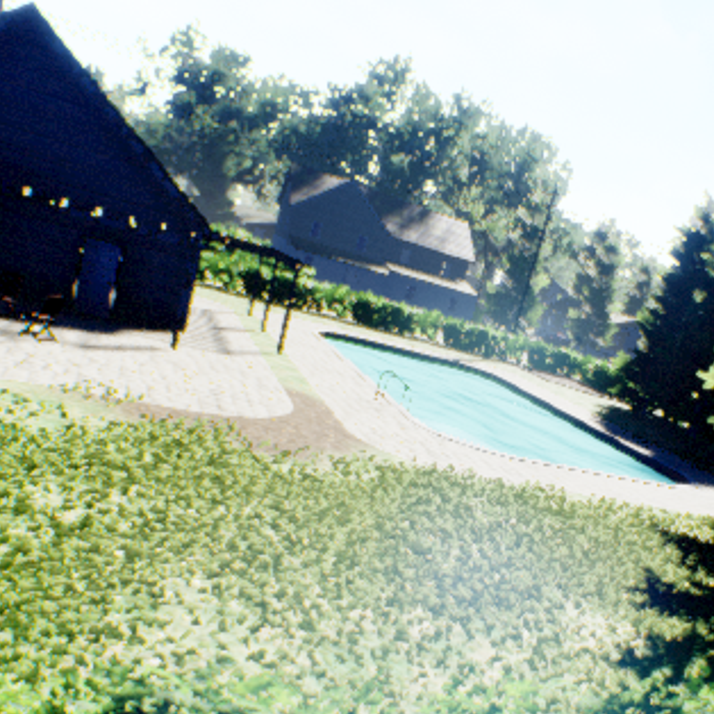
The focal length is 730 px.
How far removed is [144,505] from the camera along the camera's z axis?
34.2 feet

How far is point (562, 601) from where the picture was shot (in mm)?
10057

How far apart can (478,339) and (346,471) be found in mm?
34952

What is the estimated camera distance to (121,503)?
1007cm

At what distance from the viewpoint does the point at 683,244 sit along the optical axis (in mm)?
37372

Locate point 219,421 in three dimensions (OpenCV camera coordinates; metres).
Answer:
(-2.68, 1.37, 15.56)

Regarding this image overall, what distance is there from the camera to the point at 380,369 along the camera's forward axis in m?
38.8

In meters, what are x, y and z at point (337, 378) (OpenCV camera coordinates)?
(-0.52, 0.76, 24.50)

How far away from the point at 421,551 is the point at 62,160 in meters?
18.1

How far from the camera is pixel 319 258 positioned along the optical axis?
251 ft

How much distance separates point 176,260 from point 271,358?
4.11 m

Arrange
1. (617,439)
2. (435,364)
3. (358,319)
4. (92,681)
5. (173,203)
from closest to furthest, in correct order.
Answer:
1. (92,681)
2. (173,203)
3. (617,439)
4. (435,364)
5. (358,319)

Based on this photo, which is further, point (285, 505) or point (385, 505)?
point (385, 505)

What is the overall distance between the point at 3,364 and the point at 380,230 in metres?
68.4

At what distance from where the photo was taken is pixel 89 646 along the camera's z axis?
6.81 meters

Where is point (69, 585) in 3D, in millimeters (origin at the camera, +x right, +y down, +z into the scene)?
(-2827, 2330, 7812)

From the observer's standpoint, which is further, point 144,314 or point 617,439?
point 617,439

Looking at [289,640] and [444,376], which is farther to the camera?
[444,376]

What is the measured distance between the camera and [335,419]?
60.5 feet

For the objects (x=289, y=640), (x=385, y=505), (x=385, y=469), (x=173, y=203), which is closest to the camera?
(x=289, y=640)

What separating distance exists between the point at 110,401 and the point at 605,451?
62.7 feet

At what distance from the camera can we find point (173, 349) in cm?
2233

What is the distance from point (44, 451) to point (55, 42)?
1548 cm
